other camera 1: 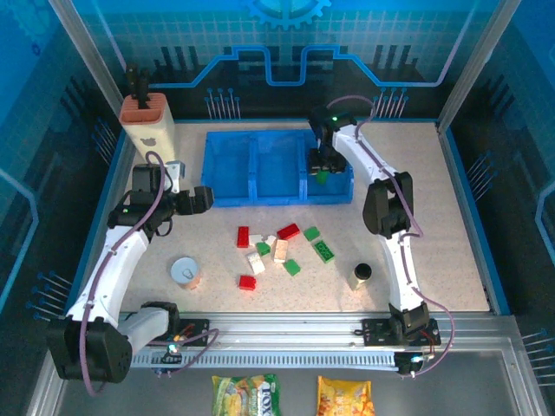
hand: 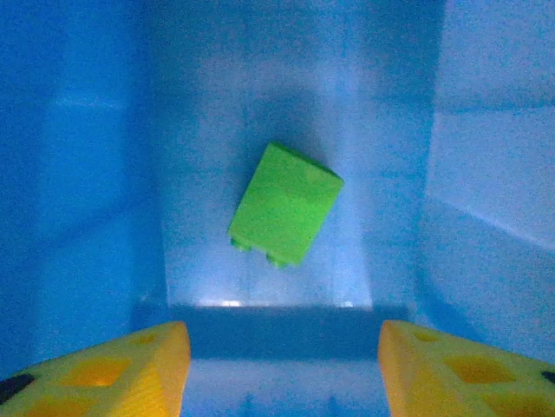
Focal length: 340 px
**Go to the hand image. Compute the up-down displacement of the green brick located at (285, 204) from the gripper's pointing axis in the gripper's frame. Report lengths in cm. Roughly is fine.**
For the arm to point straight at the green brick located at (285, 204), its up/down shift in the gripper's own frame is 2 centimetres up.

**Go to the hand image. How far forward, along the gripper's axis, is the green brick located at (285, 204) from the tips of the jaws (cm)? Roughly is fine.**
The approach-axis offset between the TCP and the green brick located at (285, 204) is 5 centimetres.

